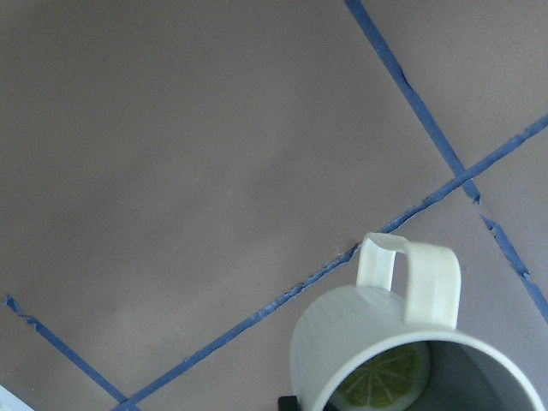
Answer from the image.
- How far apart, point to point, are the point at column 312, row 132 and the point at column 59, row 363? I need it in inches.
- 13.1 inches
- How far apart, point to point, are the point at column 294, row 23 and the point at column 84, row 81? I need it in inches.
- 6.8 inches
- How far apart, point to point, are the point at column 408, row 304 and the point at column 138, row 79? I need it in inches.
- 10.7 inches
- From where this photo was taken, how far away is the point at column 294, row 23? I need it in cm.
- 30.8 centimetres
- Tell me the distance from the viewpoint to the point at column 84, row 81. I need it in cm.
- 31.6 centimetres
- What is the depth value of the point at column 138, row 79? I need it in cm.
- 31.7 centimetres
